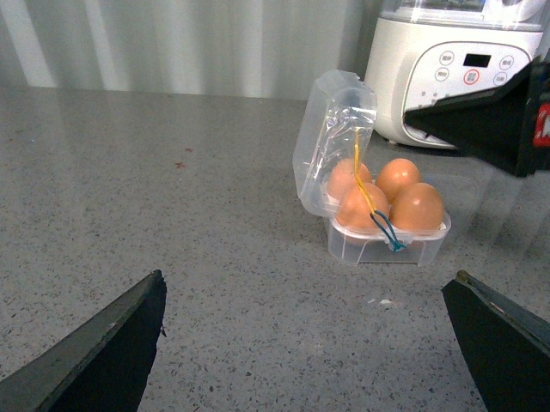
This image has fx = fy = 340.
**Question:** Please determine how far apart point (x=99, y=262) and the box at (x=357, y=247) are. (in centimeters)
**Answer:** 20.3

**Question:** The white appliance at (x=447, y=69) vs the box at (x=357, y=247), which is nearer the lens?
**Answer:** box

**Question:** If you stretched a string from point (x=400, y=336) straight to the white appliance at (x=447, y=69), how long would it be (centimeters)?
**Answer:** 35.7

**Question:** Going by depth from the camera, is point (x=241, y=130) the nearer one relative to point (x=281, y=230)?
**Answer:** No

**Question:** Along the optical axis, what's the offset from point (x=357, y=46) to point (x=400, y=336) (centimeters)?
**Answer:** -45.0

